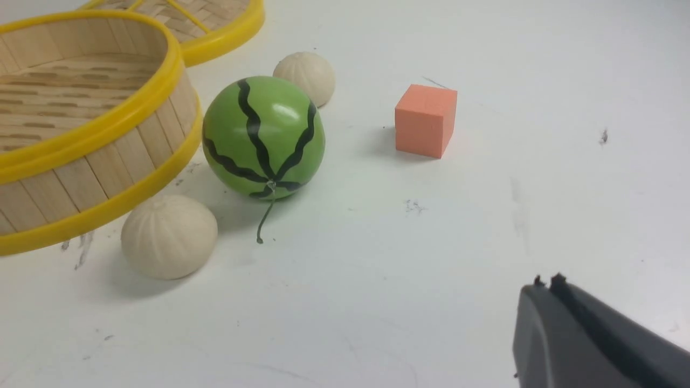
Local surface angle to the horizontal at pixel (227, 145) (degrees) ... 67°
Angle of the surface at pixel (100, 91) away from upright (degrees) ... 87°
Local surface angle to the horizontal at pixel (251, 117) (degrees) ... 36°
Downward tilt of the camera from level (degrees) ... 41°
